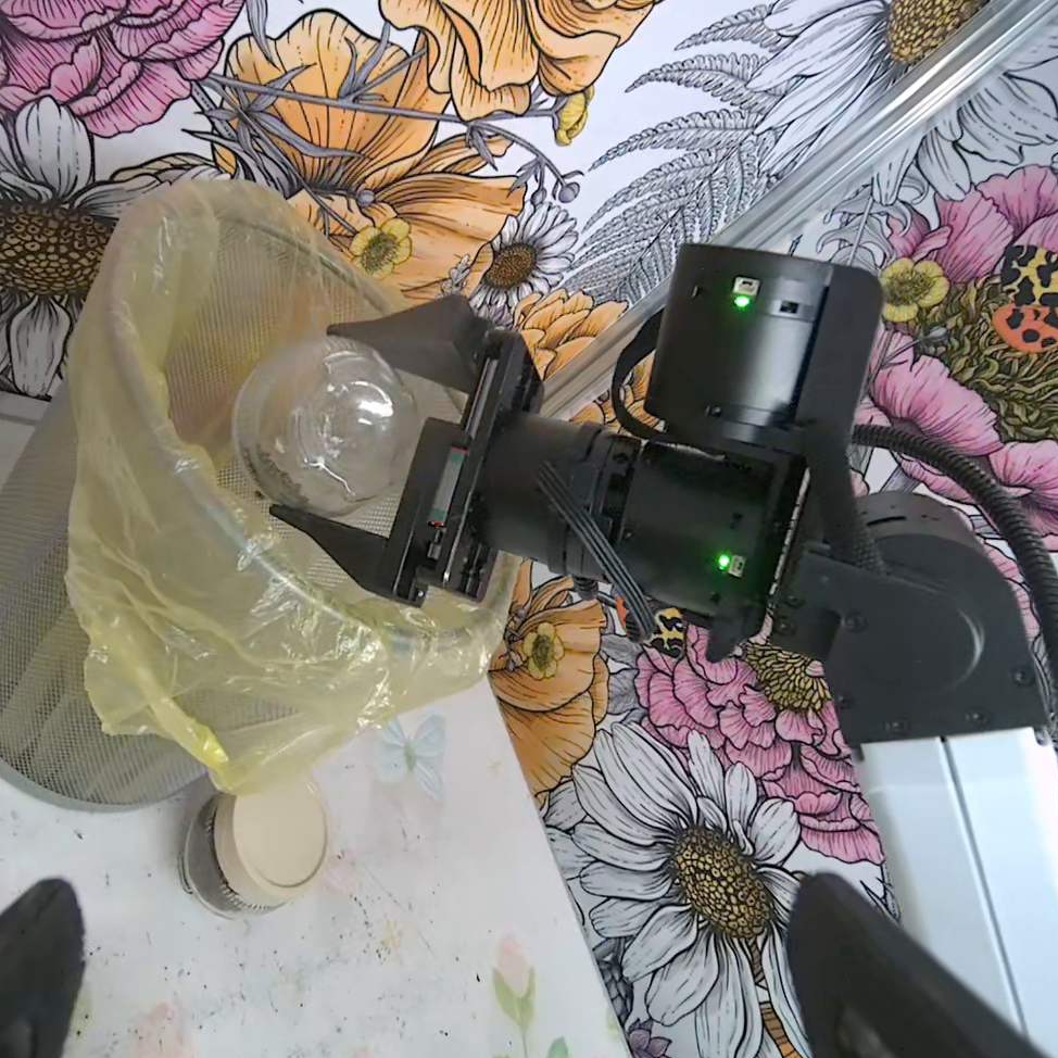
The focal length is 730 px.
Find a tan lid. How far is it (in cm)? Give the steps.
Pixel: (269, 826)
Edge pixels: (216, 857), (329, 835)
Size in the image = sqrt((329 - 216)**2 + (857 - 835)**2) = 115 px
Physical size ~ 7.4 cm
Depth = focal length * physical size / size in the image = 730 * 7.4 / 115 = 47.0 cm
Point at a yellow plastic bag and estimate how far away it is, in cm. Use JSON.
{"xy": [255, 658], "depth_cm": 27.7}
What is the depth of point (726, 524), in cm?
27.5
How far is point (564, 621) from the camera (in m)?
0.879
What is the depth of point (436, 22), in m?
0.484
